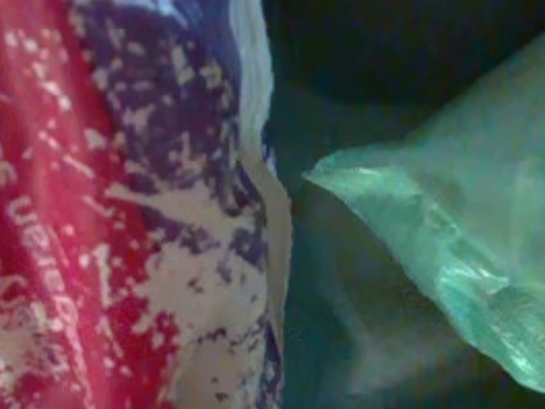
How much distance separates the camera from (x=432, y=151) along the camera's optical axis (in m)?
0.077

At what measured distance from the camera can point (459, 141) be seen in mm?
75

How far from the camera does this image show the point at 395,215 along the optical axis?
8.3cm

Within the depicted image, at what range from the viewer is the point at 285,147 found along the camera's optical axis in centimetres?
9.9

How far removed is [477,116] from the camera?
7.6 centimetres

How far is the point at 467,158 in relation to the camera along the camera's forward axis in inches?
2.93

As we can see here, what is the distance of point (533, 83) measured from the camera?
7.5 cm

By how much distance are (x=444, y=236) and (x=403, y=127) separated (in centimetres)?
2.3

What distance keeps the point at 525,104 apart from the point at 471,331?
0.028m

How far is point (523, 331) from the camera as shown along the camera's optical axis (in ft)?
0.268

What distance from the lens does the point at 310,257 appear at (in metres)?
0.105

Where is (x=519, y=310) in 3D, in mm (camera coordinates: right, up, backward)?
(27, -12, -80)

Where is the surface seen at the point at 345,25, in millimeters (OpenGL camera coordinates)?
(9, 23, -95)

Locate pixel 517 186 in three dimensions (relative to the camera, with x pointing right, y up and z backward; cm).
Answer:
(2.3, 0.1, -7.1)
